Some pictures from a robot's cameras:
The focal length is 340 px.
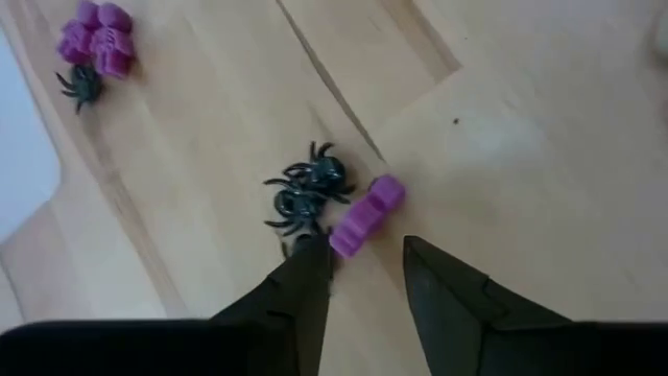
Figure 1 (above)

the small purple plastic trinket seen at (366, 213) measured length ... 3.6 cm
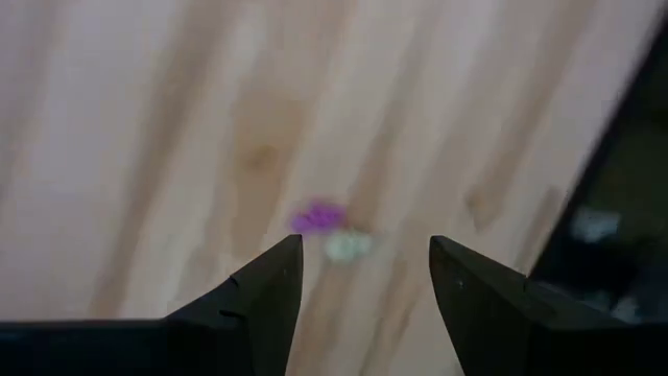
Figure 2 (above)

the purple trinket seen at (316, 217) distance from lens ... 22.5 cm
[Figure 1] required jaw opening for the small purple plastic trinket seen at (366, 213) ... 1.3 cm
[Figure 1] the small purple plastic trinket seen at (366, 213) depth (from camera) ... 12.5 cm
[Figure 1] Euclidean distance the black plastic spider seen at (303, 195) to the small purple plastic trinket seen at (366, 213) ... 2.9 cm
